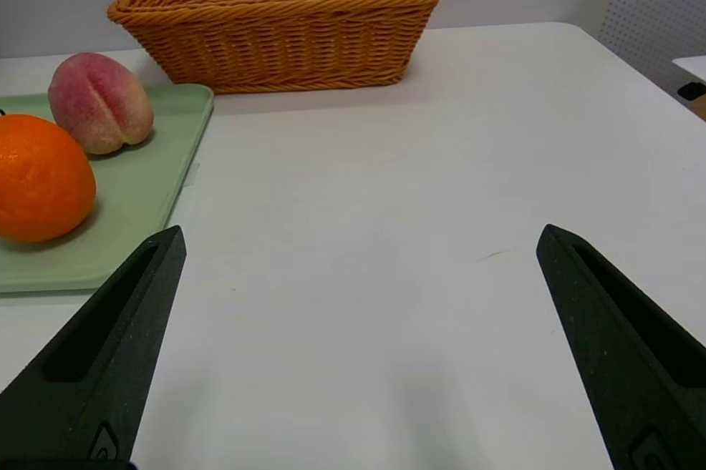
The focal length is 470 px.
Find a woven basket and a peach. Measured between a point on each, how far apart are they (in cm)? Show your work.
Woven basket: pixel (234, 45), depth ≈ 40.5 cm
Peach: pixel (97, 97), depth ≈ 33.6 cm
Offset in the image plane ≈ 11.1 cm
Depth offset = 40.5 - 33.6 = 6.9 cm
Total distance = √(offset in the image plane² + depth offset²) = √(11.1² + 6.9²) = 13.1 cm
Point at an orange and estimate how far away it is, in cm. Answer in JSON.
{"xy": [21, 172], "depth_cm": 25.3}
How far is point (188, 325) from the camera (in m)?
0.236
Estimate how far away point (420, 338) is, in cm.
22.0
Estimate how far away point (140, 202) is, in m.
0.322
